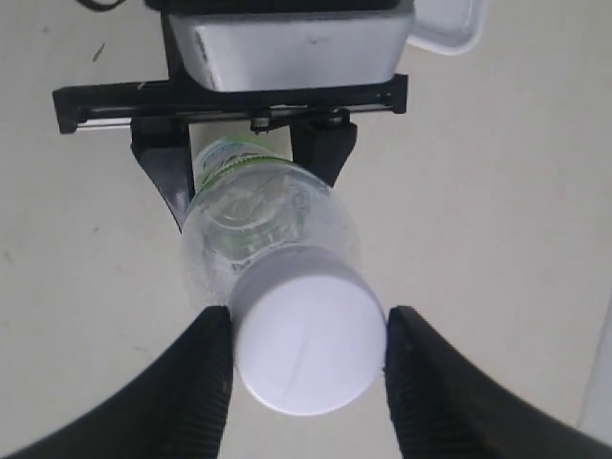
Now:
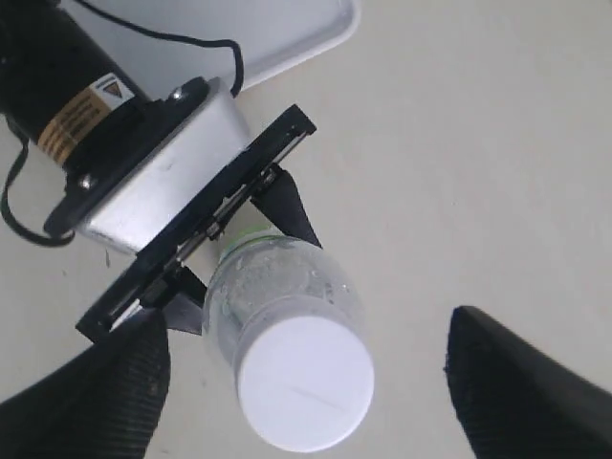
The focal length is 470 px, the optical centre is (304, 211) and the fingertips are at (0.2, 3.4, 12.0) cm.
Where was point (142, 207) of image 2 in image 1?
[253, 55]
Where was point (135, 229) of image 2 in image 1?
[229, 68]
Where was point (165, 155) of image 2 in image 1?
[322, 28]
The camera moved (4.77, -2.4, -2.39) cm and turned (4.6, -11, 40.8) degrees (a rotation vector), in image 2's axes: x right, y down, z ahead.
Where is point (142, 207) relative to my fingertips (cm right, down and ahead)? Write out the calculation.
Same point in image 1: (253, 55)
Lens distortion: small
With the camera's turn undone = (253, 55) rotated by (-4.6, 11, -40.8) degrees = (263, 134)
Shift in x = 263 − 142 = 121 px
Pixels from centre = 263 − 304 = -41 px
Depth = (focal length × move right − pixels from centre × move ahead) / shift = (470 × 4.77 − (-41) × (-2.39)) / 121 = (2241.9 − 97.99) / 121 = 2143.91 / 121 = 17.7 cm
Right of the camera = (x − centre x) × depth / focal length = (142 − 304) × 17.7 / 470 = -6.1 cm
Down from the camera = (y − centre y) × depth / focal length = (207 − 211) × 17.7 / 470 = -0.2 cm
Offset = (right, down, depth) − fingertips = (-6.1, -0.2, 17.7) − (0.2, 3.4, 12.0) = (-6.3, -3.6, 5.7) cm
Would the fingertips close on that exact spot? no
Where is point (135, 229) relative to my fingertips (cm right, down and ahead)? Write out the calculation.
Same point in image 1: (229, 68)
Lens distortion: small
With the camera's turn undone = (229, 68) rotated by (-4.6, 11, -40.8) degrees = (254, 158)
Shift in x = 254 − 135 = 119 px
Pixels from centre = 254 − 304 = -50 px
Depth = (focal length × move right − pixels from centre × move ahead) / shift = (470 × 4.77 − (-50) × (-2.39)) / 119 = (2241.9 − 119.5) / 119 = 2122.4 / 119 = 17.8 cm
Right of the camera = (x − centre x) × depth / focal length = (135 − 304) × 17.8 / 470 = -6.4 cm
Down from the camera = (y − centre y) × depth / focal length = (229 − 211) × 17.8 / 470 = 0.7 cm
Offset = (right, down, depth) − fingertips = (-6.4, 0.7, 17.8) − (0.2, 3.4, 12.0) = (-6.6, -2.7, 5.8) cm
Would the fingertips close on that exact spot? no
